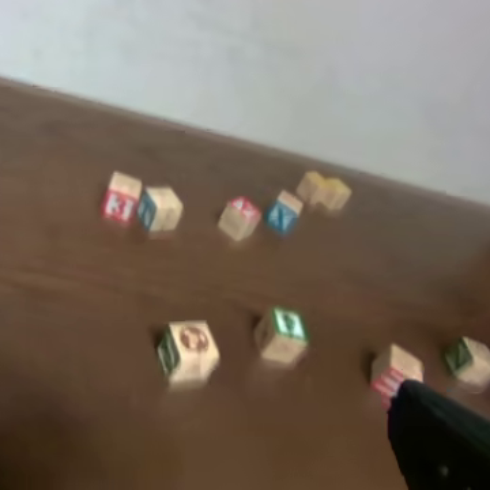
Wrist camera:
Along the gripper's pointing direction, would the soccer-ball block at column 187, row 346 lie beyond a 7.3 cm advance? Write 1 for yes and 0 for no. 1
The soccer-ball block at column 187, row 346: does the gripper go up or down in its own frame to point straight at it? down
